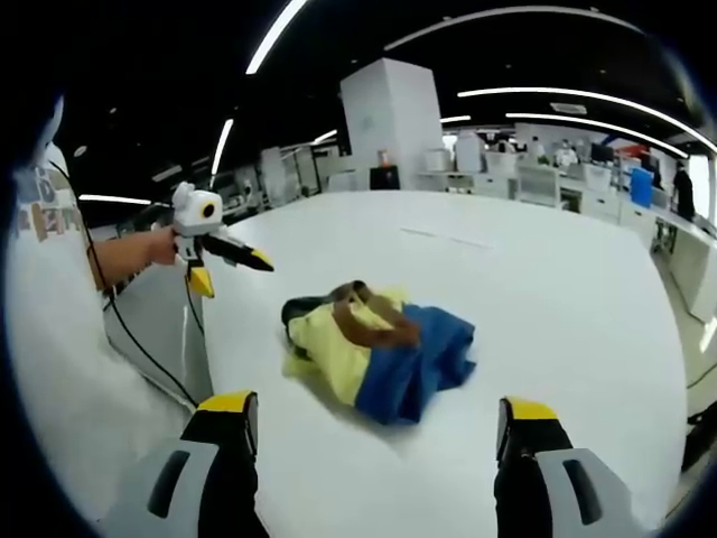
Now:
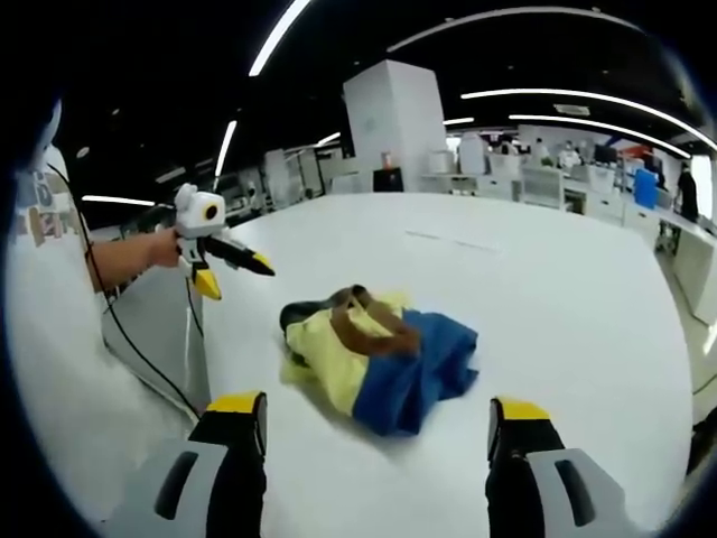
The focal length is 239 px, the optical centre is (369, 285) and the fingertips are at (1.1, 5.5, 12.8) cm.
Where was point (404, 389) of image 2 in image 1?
[405, 380]
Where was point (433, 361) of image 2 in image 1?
[432, 353]
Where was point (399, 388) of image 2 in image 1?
[400, 379]
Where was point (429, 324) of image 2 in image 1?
[428, 318]
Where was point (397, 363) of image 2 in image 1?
[397, 355]
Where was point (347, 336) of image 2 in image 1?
[349, 330]
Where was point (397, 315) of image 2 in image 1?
[397, 309]
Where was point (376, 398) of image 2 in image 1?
[378, 388]
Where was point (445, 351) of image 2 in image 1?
[443, 344]
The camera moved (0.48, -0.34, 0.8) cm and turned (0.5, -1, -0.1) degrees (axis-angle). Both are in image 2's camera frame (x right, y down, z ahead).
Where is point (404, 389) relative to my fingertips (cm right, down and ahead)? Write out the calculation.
Match in image 1: (405, 380)
Lens distortion: small
Without the rotation = (405, 380) rotated by (-0.5, 1, 0.1) degrees = (409, 383)
Parallax in y = 383 - 389 = -6 px, too small to triangulate
Depth ~ 17.6 cm
Right of the camera ~ 2.8 cm
Down from the camera ~ 8.3 cm
Offset = (right, down, depth) - fingertips = (2.8, 8.3, 17.6) - (1.1, 5.5, 12.8) = (1.7, 2.8, 4.8) cm
Between the fingers? no
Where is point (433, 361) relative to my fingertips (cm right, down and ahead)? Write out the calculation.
Match in image 1: (432, 353)
Lens distortion: small
Without the rotation = (432, 353) rotated by (-0.5, 1, 0.1) degrees = (437, 356)
Parallax in y = 356 - 361 = -5 px, too small to triangulate
Depth ~ 20.6 cm
Right of the camera ~ 5.9 cm
Down from the camera ~ 7.0 cm
Offset = (right, down, depth) - fingertips = (5.9, 7.0, 20.6) - (1.1, 5.5, 12.8) = (4.8, 1.5, 7.8) cm
Between the fingers? no
